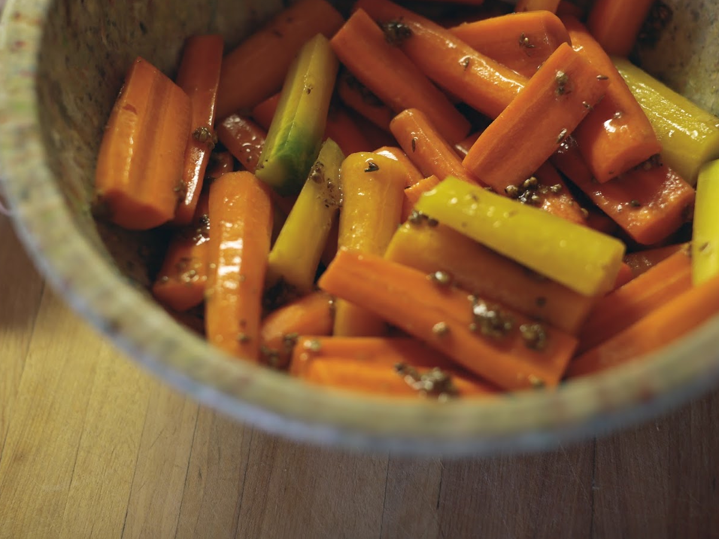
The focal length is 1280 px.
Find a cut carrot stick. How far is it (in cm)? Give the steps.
Position in the image: (452, 320)
Edges: (330, 265), (562, 371)
Size in the image = sqrt((562 - 330)^2 + (371 - 265)^2) = 255 px
True size ≈ 7.0 cm
Distance from the camera = focal length * true size / size in the image = 1280 * 7.0 / 255 = 35.1 cm
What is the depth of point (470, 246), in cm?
36.2
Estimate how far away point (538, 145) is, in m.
0.393
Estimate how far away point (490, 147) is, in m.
0.394
